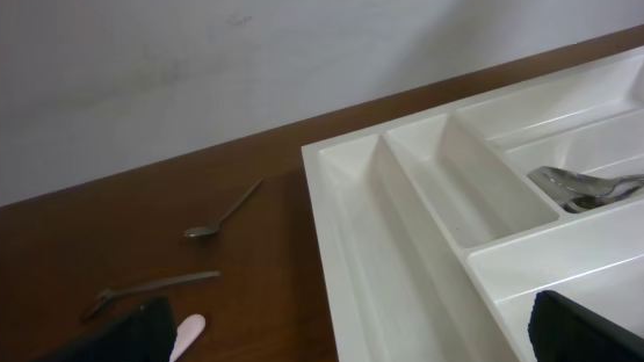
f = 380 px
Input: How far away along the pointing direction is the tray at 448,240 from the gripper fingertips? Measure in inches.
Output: 5.8 inches
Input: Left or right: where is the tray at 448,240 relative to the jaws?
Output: right
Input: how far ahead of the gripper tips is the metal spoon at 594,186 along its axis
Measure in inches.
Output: 8.8 inches
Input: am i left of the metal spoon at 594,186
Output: yes
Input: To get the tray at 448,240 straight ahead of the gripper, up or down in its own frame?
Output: down
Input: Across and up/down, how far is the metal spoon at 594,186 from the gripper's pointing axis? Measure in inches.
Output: 8.3 inches to the right, 3.1 inches down
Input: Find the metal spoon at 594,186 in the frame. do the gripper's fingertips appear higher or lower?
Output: lower
